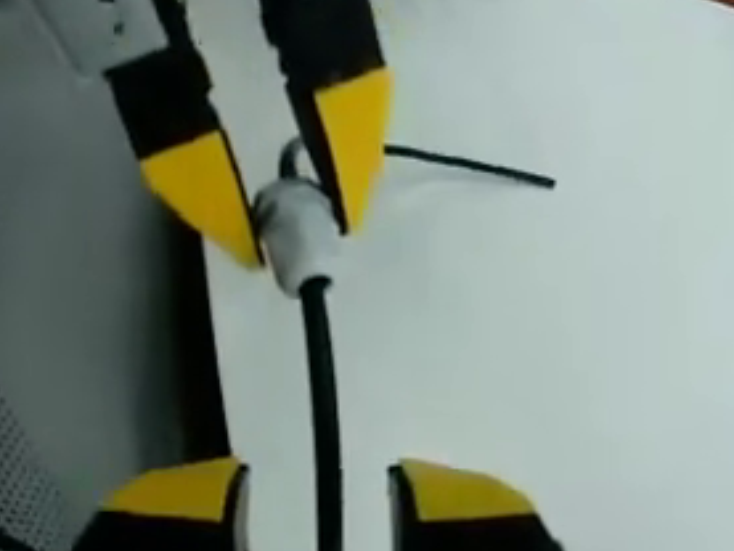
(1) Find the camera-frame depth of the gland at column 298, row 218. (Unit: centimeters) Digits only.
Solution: 14.5
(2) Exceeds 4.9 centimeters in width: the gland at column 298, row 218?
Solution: Nope.
